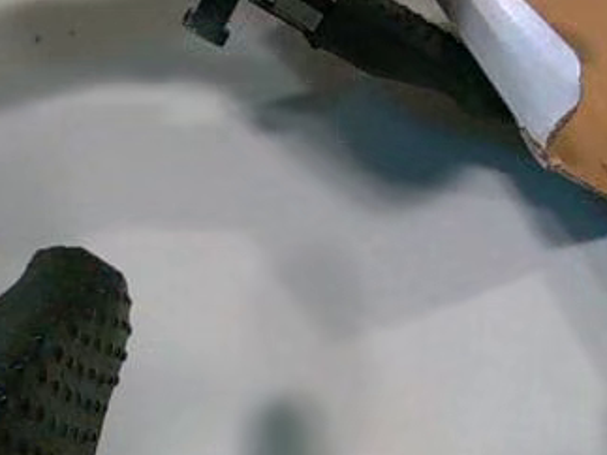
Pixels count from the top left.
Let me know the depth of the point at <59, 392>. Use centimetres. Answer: 7.7cm
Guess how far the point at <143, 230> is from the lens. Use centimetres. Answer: 19.9cm
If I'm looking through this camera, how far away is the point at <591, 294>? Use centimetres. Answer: 17.4cm
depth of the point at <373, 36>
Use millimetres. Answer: 202mm
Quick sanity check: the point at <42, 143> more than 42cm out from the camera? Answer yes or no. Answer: no
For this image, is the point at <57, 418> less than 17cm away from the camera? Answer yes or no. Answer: yes
